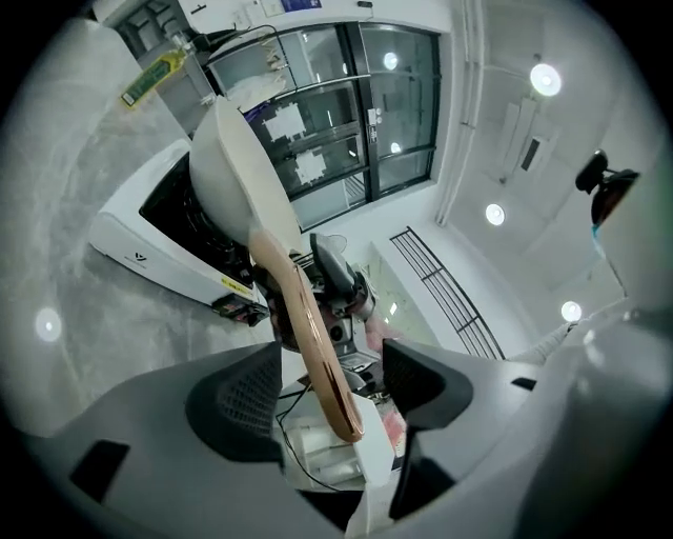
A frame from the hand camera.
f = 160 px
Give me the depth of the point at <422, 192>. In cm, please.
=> 360.6 centimetres
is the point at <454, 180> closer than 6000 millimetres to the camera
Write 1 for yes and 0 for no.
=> 1
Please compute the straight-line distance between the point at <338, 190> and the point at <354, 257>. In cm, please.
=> 209.0 centimetres
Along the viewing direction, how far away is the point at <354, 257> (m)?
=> 4.716 metres
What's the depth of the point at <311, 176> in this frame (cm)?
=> 269.0 centimetres
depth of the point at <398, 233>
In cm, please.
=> 459.1 centimetres
